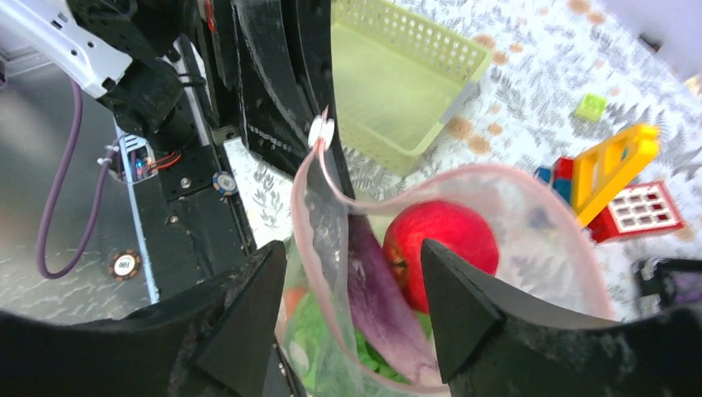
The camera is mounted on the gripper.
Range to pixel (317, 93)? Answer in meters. 0.201m.
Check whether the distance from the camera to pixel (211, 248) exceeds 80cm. Nope.
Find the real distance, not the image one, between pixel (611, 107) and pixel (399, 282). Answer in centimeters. 52.4cm.
